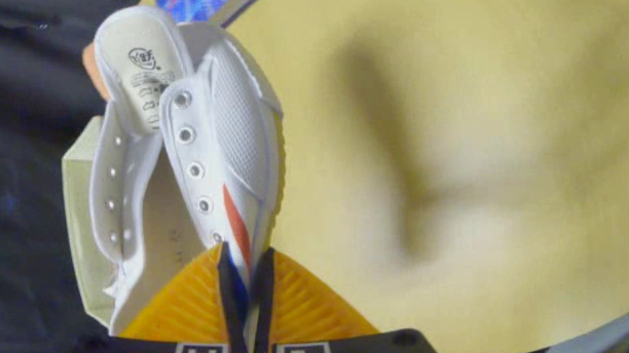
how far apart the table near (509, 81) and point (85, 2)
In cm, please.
About 93.7 cm

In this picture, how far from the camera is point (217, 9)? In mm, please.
About 367 mm

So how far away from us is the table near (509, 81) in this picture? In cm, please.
About 23.2 cm

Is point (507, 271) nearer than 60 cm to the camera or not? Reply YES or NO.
YES

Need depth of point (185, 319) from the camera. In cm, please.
About 9.1 cm

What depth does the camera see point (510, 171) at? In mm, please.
About 241 mm

